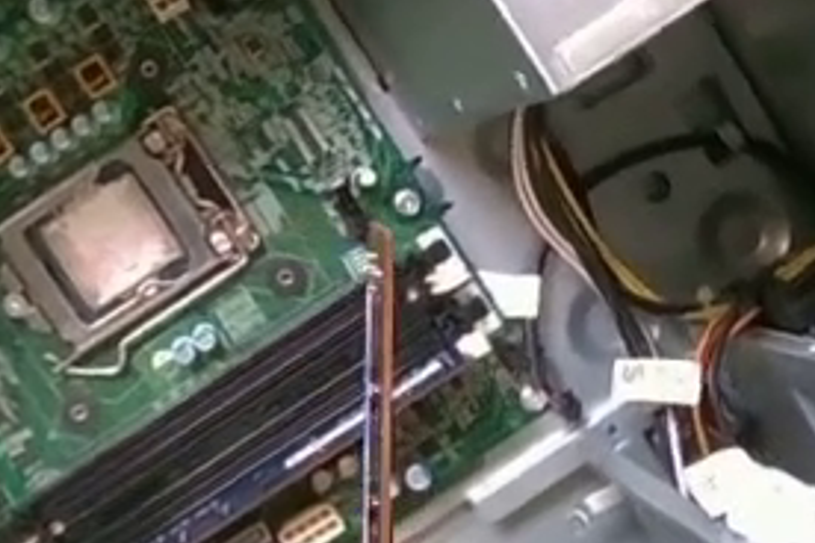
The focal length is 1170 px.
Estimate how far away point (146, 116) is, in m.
0.352
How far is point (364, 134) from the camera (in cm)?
35.6
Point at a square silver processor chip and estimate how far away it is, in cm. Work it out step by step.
Position in the image: (122, 243)
Endpoints: (30, 302), (219, 176)
Size in pixels = sqrt((219 - 30)^2 + (302 - 176)^2) = 227 px
Actual size ≈ 6.8 cm
Depth = focal length * actual size / size in pixels = 1170 * 6.8 / 227 = 35.0 cm
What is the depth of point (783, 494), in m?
0.251
